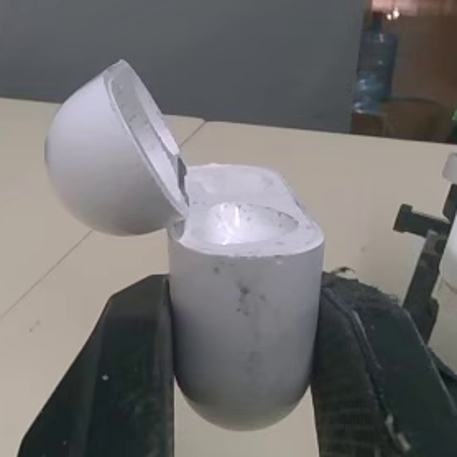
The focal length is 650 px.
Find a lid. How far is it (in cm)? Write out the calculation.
Position in the image: (112, 153)
Endpoints: (73, 95), (157, 229)
Size in pixels = √((157 - 73)² + (229 - 95)²) = 158 px
Physical size ≈ 2.1 cm
Depth = focal length · physical size / size in pixels = 650 · 2.1 / 158 = 8.6 cm
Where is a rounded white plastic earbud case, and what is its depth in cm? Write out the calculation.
Position in the image: (244, 239)
Endpoints: (102, 74), (303, 392)
Size in pixels = √((303 - 102)² + (392 - 74)²) = 376 px
Physical size ≈ 4.9 cm
Depth = focal length · physical size / size in pixels = 650 · 4.9 / 376 = 8.5 cm
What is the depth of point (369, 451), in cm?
6.6
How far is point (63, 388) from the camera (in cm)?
7.1
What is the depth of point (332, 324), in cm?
8.2
